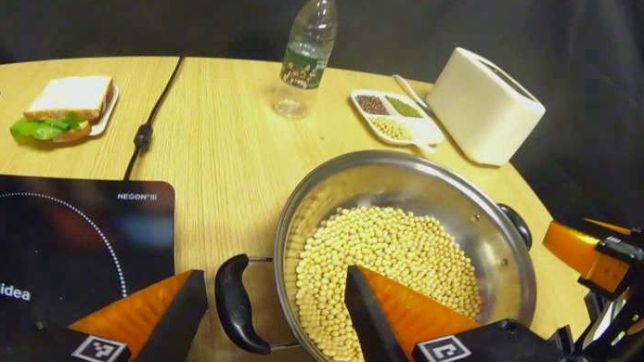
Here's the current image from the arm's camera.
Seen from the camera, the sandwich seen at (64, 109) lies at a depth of 25.1 centimeters.
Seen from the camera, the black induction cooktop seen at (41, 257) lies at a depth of 14.0 centimeters.
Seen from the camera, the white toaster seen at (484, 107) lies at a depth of 45.2 centimeters.
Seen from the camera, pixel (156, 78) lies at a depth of 42.9 centimeters.
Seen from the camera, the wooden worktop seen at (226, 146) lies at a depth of 36.1 centimeters.
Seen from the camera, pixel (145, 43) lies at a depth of 45.7 centimeters.
